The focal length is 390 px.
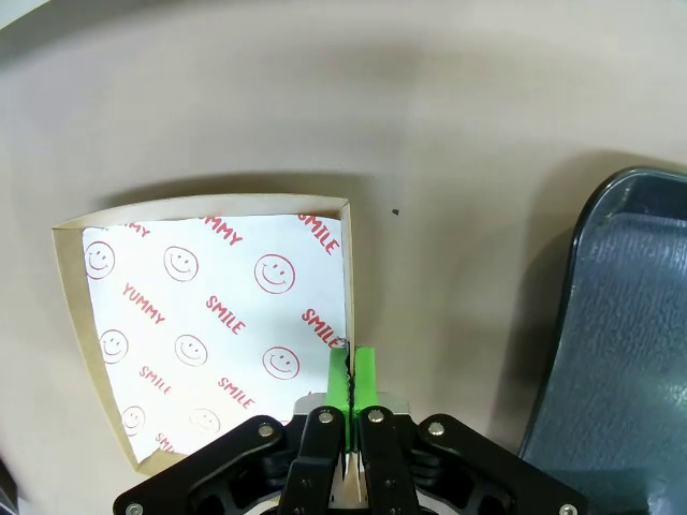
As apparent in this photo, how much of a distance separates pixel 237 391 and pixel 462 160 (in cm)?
13.9

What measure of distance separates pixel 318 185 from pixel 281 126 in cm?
2.7

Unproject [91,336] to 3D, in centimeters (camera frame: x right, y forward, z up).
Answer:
(-12.9, 16.8, -3.6)

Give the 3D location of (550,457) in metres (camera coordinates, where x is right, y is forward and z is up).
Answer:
(0.107, 0.166, -0.100)

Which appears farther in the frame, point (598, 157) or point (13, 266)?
point (13, 266)

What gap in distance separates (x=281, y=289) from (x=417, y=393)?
7.8 cm

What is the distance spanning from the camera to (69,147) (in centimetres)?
15.6

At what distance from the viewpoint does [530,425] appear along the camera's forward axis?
0.138 meters

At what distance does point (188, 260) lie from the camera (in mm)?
153

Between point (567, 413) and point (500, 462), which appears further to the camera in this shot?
point (567, 413)

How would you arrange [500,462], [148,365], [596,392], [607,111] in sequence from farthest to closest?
[148,365]
[596,392]
[607,111]
[500,462]

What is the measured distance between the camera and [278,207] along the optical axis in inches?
5.58

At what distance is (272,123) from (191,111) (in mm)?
37

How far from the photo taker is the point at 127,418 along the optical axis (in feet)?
0.609

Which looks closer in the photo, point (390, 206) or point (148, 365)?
point (390, 206)

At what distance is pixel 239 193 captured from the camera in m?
0.137

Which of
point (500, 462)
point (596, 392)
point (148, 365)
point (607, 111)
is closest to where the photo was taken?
point (500, 462)

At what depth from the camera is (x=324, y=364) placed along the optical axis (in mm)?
161

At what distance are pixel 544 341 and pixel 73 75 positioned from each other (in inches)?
10.20

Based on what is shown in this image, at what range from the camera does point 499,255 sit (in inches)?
5.77

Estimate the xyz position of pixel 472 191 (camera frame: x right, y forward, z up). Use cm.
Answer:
(4.9, 14.1, 2.8)

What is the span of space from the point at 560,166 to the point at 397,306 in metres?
0.087

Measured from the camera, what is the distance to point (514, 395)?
165 mm
